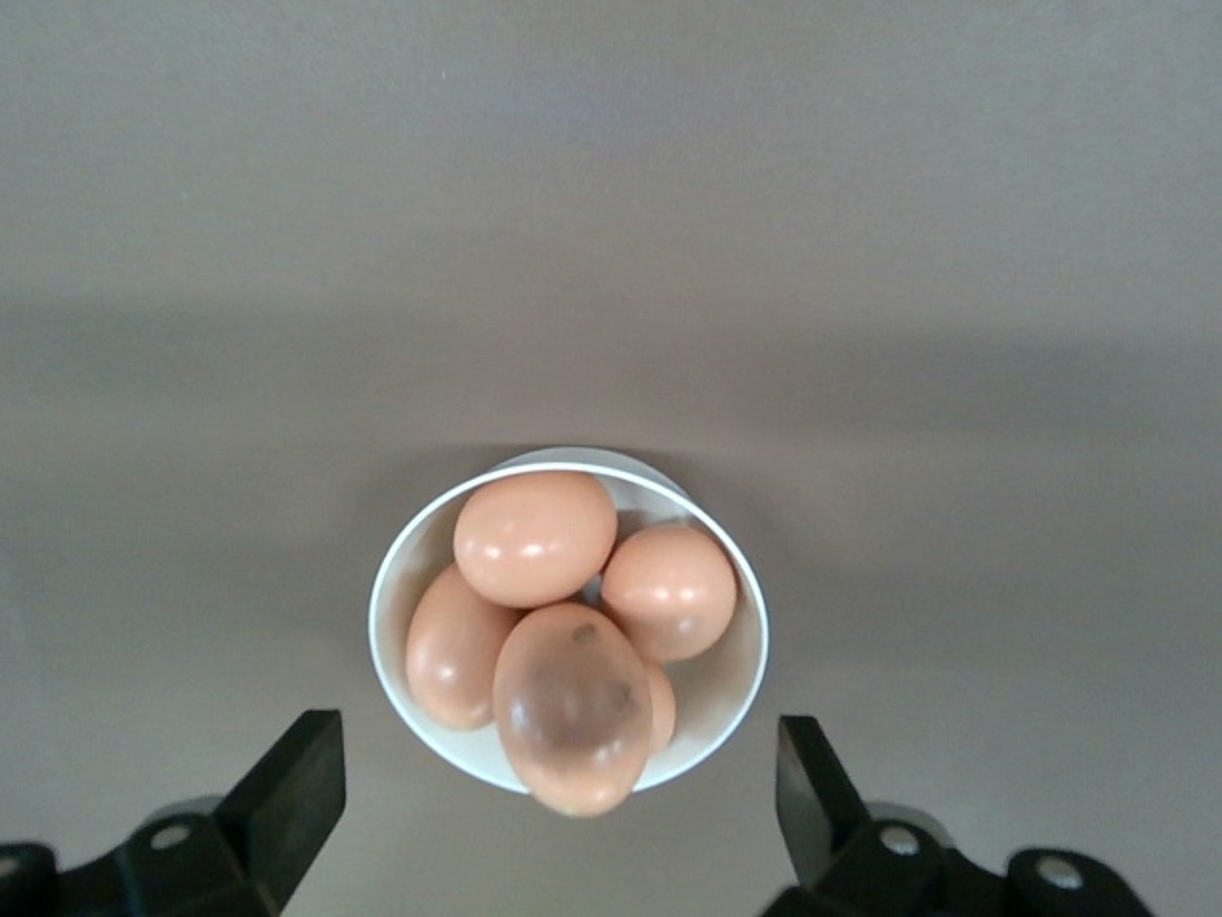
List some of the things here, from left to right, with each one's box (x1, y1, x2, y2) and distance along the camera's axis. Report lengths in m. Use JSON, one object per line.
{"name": "white bowl", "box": [369, 447, 768, 793], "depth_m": 0.235}
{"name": "brown egg", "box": [405, 565, 523, 730], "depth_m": 0.218}
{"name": "brown egg", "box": [453, 472, 617, 608], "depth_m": 0.205}
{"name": "brown egg", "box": [495, 604, 653, 816], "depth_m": 0.186}
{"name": "brown egg", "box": [601, 523, 737, 661], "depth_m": 0.212}
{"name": "brown egg", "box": [645, 661, 678, 755], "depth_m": 0.229}

